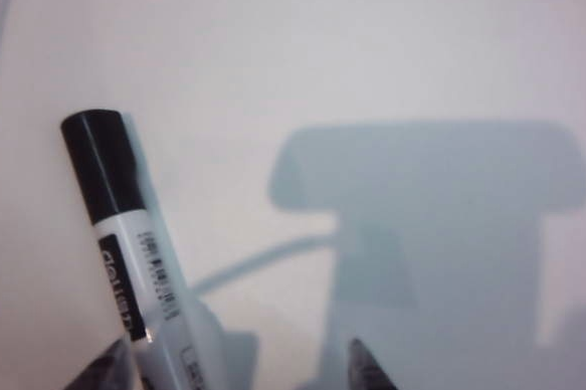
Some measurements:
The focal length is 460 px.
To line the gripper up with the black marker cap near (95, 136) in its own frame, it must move 24 millimeters up.
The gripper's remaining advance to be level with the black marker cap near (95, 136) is 49 millimeters.
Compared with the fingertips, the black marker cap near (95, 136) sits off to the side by 43 millimeters left.
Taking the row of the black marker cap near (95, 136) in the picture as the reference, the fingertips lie below it.
